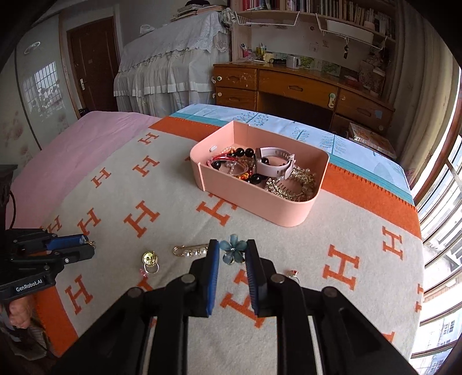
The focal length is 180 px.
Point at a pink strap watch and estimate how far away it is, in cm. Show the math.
Pixel: (283, 171)
Opposite edges: (254, 159), (293, 166)
Size in pixels = √((293 − 254)² + (166 − 159)²) = 40 px
Physical size ≈ 5.3 cm
Depth = focal length × physical size ÷ size in pixels = 180 × 5.3 ÷ 40 = 23.9 cm
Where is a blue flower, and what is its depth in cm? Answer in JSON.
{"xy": [234, 249], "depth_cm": 12.6}
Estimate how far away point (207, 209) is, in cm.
22.7
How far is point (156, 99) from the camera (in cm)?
130.2
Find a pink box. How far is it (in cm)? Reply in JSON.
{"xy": [284, 213], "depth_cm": 18.6}
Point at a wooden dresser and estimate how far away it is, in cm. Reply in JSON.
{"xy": [315, 98], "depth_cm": 80.3}
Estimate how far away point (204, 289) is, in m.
0.072
